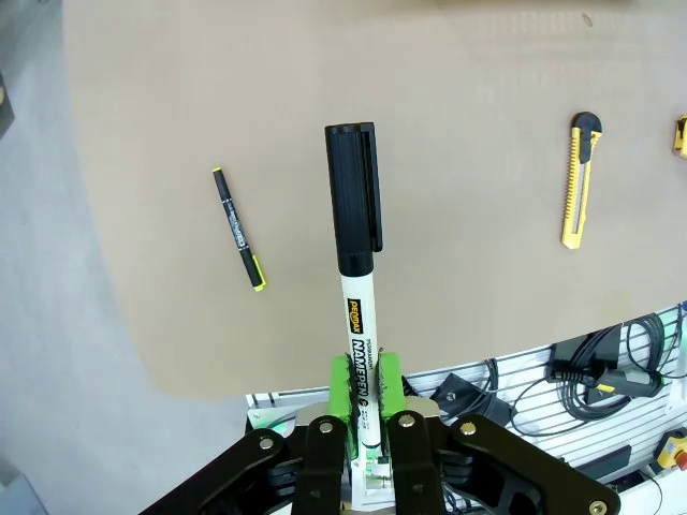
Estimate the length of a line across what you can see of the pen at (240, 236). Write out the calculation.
Physical span ≈ 13.4 cm
Opposite edges: (214, 168), (261, 289)
Apparent span = sqrt((261 - 214)^2 + (289 - 168)^2) = 130 px
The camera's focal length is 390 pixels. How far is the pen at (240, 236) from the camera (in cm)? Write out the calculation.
Depth = focal length * physical span / apparent span = 390 * 13.4 / 130 = 40.2 cm
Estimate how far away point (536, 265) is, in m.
0.380
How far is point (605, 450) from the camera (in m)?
0.611
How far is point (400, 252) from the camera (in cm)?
38.7
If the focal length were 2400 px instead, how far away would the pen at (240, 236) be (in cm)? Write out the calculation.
Depth = focal length * physical span / apparent span = 2400 * 13.4 / 130 = 247.4 cm
